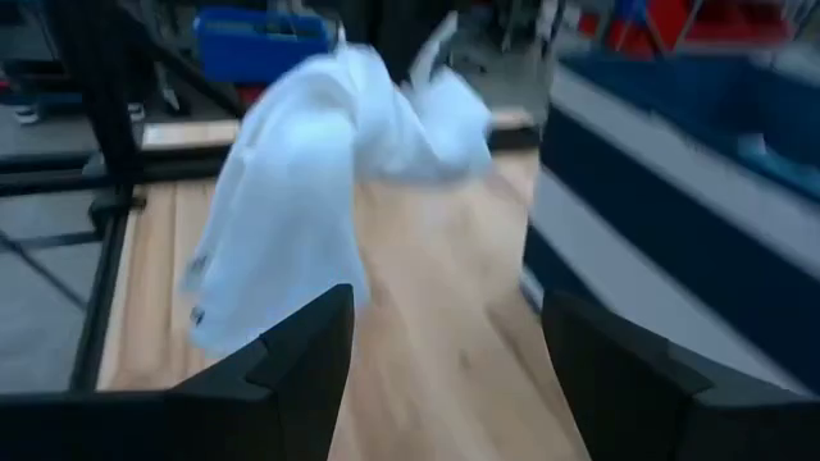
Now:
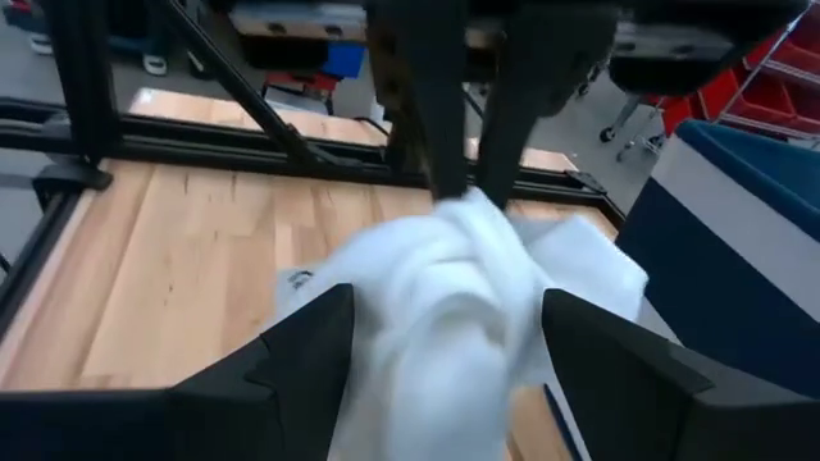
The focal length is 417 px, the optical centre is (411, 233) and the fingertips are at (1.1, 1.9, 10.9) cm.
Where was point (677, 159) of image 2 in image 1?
[565, 84]
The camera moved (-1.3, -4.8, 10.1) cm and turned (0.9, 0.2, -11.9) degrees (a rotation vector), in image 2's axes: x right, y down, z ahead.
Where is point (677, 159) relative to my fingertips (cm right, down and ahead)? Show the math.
In image 1: (565, 84)
Lens distortion: small
Corrected for the turn = (565, 84) rotated by (-0.9, -0.2, 11.9) degrees = (589, 126)
Disparity in x = 589 − 677 = -88 px
Pixels from centre = 589 − 411 = 178 px
Depth = (focal length × move right − pixels from centre × move ahead) / disparity = (417 × (-1.3) − 178 × 10.1) / (-88) = (-542.1 − 1797.8) / (-88) = -2339.9 / (-88) = 26.6 cm
Right of the camera ≈ 17.2 cm
Down from the camera ≈ -4.8 cm
Offset = (right, down, depth) − fingertips = (17.2, -4.8, 26.6) − (1.1, 1.9, 10.9) = (16.1, -6.7, 15.7) cm
If I closed now, would that point be between the fingertips? no
